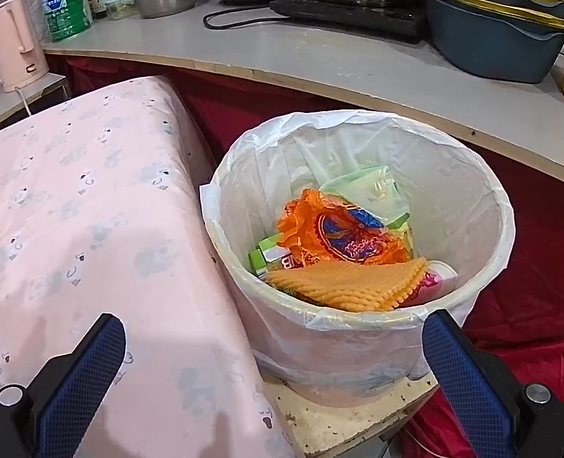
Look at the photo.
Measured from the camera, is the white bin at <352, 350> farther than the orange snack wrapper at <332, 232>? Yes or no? no
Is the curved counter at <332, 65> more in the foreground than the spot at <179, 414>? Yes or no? no
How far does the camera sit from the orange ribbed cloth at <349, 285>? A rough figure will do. Estimated at 24 centimetres.
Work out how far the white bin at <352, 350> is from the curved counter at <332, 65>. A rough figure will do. Approximately 35 centimetres.
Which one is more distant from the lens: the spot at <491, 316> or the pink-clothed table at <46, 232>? The spot at <491, 316>, by depth.
